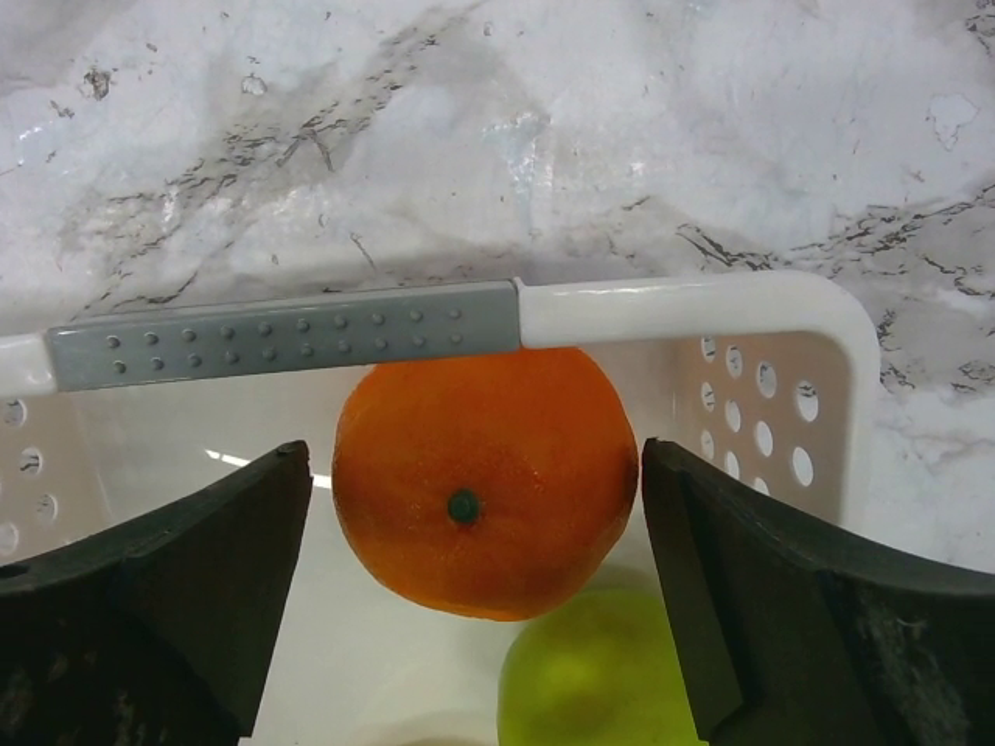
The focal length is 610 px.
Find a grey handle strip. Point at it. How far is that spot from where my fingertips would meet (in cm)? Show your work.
Where the fingertips would meet: pixel (478, 457), depth ≈ 14.9 cm
Grey handle strip: pixel (339, 330), depth ≈ 10.4 cm
Ahead = object depth - fingertip depth = 10.4 - 14.9 = -4.5 cm
Right of the fingertips ≈ -2.2 cm
Down from the fingertips ≈ -2.8 cm
Straight-line distance = sqrt(ahead^2 + right^2 + down^2) = sqrt((-4.5)^2 + (-2.2)^2 + (-2.8)^2) = 5.7 cm
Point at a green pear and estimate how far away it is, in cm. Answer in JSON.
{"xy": [593, 672], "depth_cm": 16.9}
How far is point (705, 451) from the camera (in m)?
0.18
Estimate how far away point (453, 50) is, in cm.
16.7
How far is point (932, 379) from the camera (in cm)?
20.4
